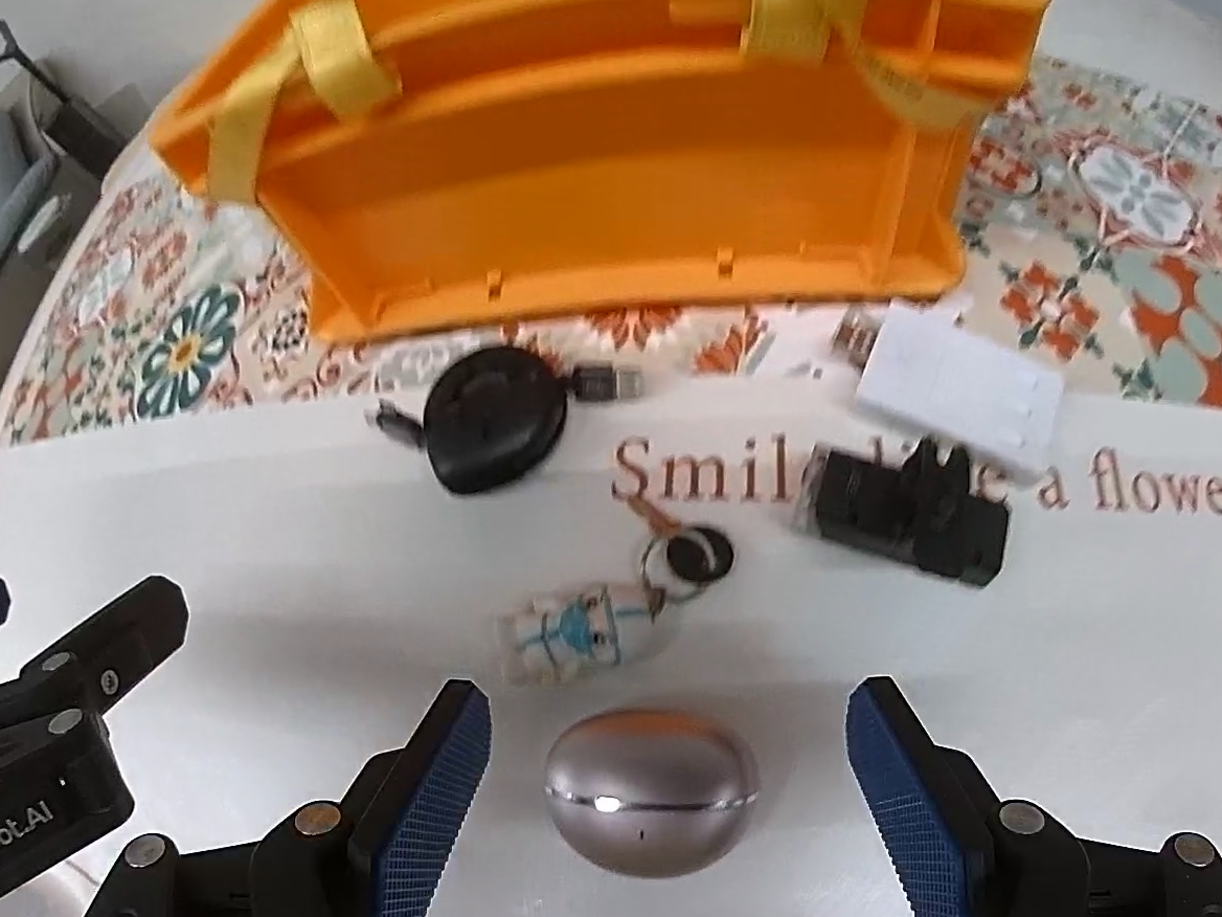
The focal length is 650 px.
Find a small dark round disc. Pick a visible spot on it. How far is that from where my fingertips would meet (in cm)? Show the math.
Where the fingertips would meet: at (673, 701), depth ≈ 12.9 cm
Small dark round disc: at (701, 555), depth ≈ 21.3 cm
Ahead = object depth − fingertip depth = 21.3 − 12.9 = 8.4 cm
Right of the fingertips ≈ 1.0 cm
Down from the fingertips ≈ -2.6 cm
Total distance = √(ahead² + right² + down²) = √(8.4² + 1.0² + (-2.6)²) = 8.8 cm
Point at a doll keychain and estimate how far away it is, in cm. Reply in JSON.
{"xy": [603, 626], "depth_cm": 18.9}
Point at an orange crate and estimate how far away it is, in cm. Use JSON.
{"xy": [580, 139], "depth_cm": 18.2}
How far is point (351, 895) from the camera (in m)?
0.064
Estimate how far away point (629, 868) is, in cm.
16.7
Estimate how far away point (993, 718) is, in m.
0.189
